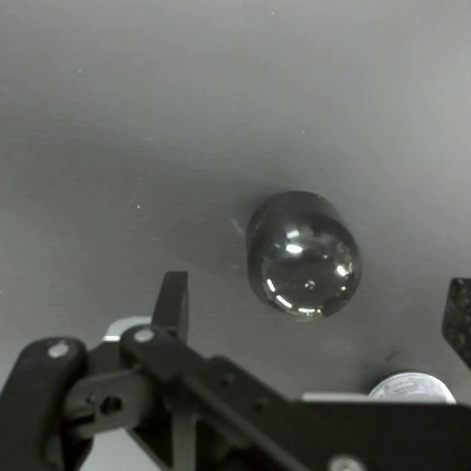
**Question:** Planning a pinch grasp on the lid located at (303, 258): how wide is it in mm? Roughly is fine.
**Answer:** 51 mm

